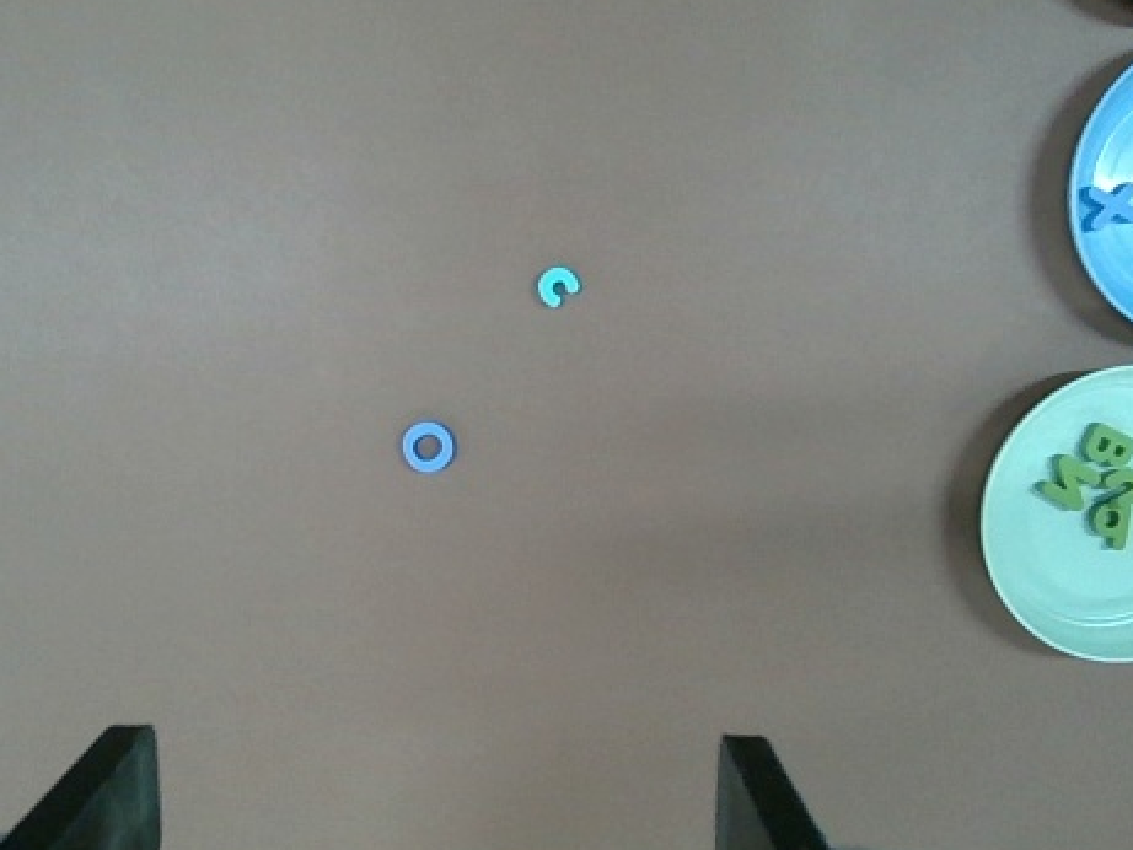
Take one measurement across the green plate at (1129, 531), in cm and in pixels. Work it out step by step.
True size ≈ 19.7 cm
Edges: (1129, 367), (1129, 659)
Size in pixels = 659 - 367 = 292 px
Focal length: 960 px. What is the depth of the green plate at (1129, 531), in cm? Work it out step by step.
Depth = focal length × true size / size in pixels = 960 × 19.7 / 292 = 64.8 cm
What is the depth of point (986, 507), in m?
0.620
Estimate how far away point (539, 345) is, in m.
0.619
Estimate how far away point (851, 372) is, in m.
0.627
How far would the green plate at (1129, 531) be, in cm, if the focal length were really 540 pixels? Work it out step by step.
Depth = focal length × true size / size in pixels = 540 × 19.7 / 292 = 36.4 cm
